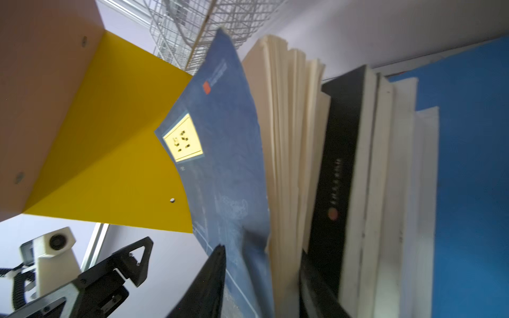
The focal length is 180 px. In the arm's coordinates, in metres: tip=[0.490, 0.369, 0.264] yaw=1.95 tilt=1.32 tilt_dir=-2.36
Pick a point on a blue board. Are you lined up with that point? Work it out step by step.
Blue board: at (464, 84)
Going straight down, the gripper lands at: (254, 254)
Offset right in the picture ~ 0.109 m
Offset up in the picture ~ 0.092 m
Picture right, in the arm's axes = (cos(yaw), sin(yaw)) = (cos(1.95), sin(1.95)) = (-0.370, 0.929)
Picture up, in the arm's axes = (-sin(yaw), cos(yaw)) = (-0.929, -0.370)
Move = offset right * picture right + offset up * picture up = 0.109 * (-0.370, 0.929) + 0.092 * (-0.929, -0.370) = (-0.126, 0.067) m
New position = tip + move = (0.490, 0.369) + (-0.126, 0.067) = (0.364, 0.436) m
Distance to move = sqrt((-0.126)**2 + 0.067**2) = 0.143 m
Lined up (within 0.02 m)? 0.143 >= 0.02, so no
